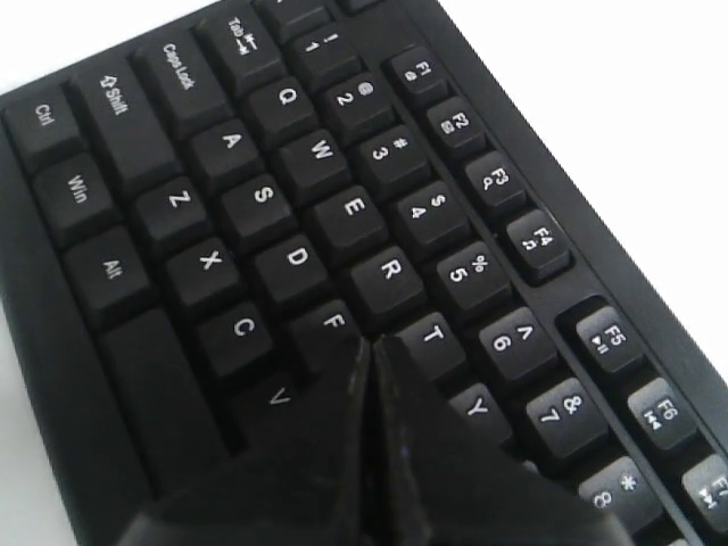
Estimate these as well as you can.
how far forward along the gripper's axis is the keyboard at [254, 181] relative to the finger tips It's 4.1 cm.
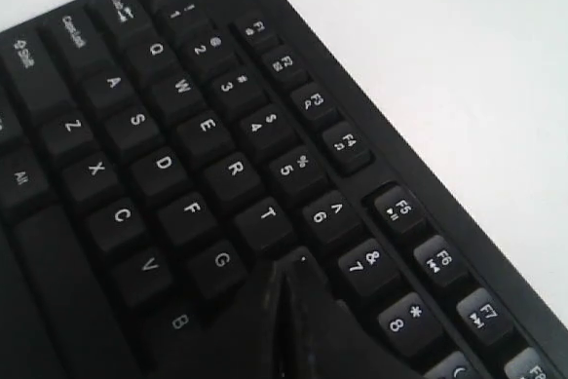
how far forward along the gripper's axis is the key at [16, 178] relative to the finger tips It's 4.6 cm.
